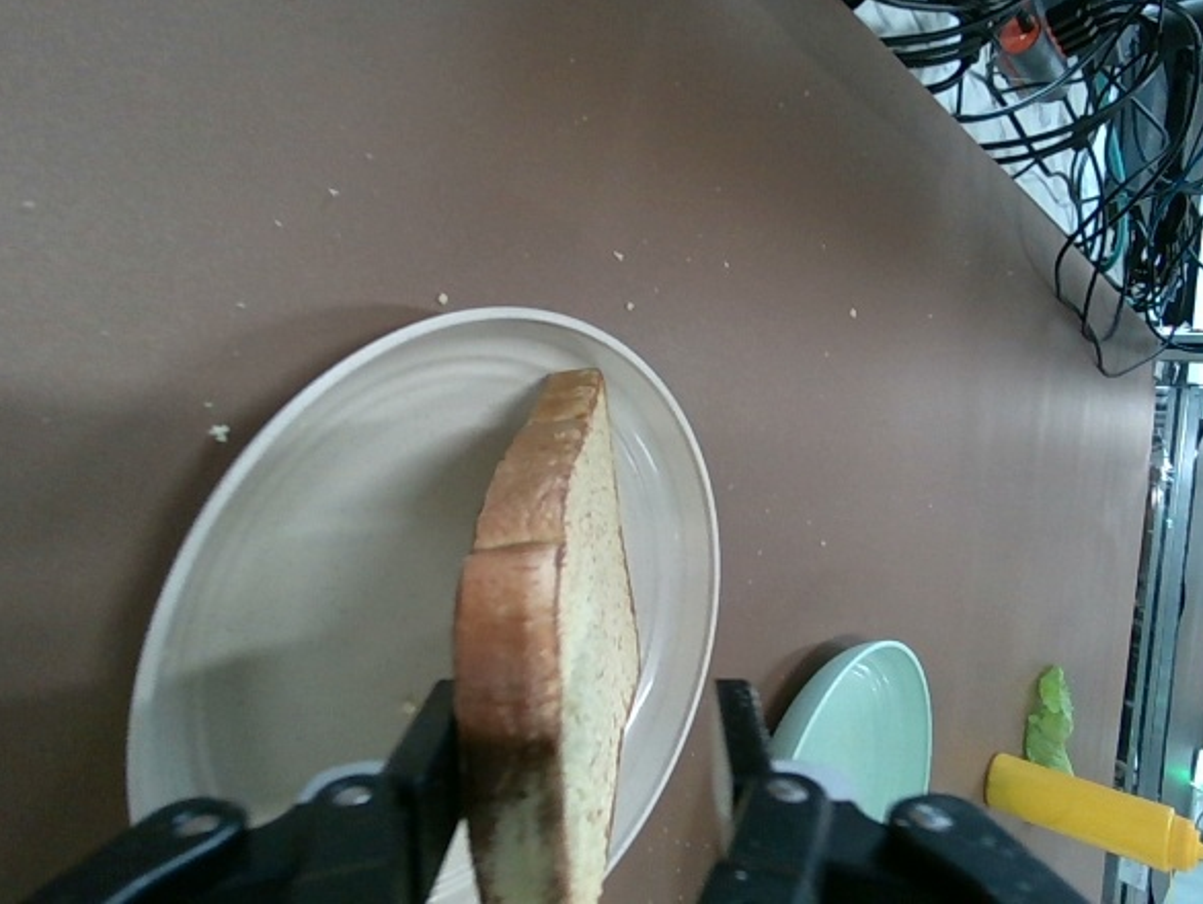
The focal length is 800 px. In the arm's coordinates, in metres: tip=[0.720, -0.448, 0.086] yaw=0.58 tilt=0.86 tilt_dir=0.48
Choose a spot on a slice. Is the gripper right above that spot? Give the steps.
Slice: at (547, 662)
Spot straight below the gripper: (586, 717)
Error right in the picture ≈ -0.026 m
Error up in the picture ≈ 0.028 m
Picture right, in the arm's axes = (cos(yaw), sin(yaw)) = (cos(0.58), sin(0.58)) = (0.836, 0.548)
Picture up, in the arm's axes = (-sin(yaw), cos(yaw)) = (-0.548, 0.836)
Move = error right × picture right + error up × picture up = -0.026 × (0.836, 0.548) + 0.028 × (-0.548, 0.836) = (-0.037, 0.009) m
Target = tip + move = (0.720, -0.448) + (-0.037, 0.009) = (0.683, -0.439) m
Distance to move = √((-0.037)² + 0.009²) = 0.038 m
Lined up (within 0.02 m)? 0.038 ≥ 0.02, so no
